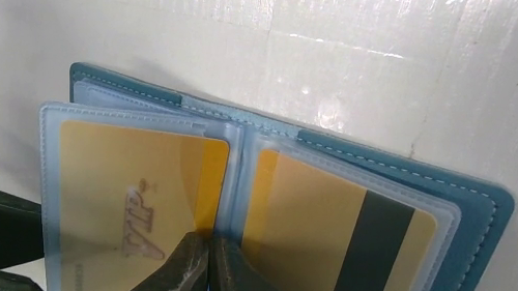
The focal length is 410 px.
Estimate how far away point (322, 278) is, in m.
0.127
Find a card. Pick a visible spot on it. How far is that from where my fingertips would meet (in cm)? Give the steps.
Where the fingertips would meet: pixel (209, 242), depth ≈ 14.9 cm
Card: pixel (139, 188), depth ≈ 14.2 cm
Forward = object depth - fingertip depth = 14.2 - 14.9 = -0.7 cm
Right of the fingertips ≈ -2.4 cm
Down from the fingertips ≈ -2.0 cm
Total distance = √(forward² + right² + down²) = √((-0.7)² + (-2.4)² + (-2.0)²) = 3.2 cm
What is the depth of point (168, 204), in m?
0.143
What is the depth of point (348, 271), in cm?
12.1
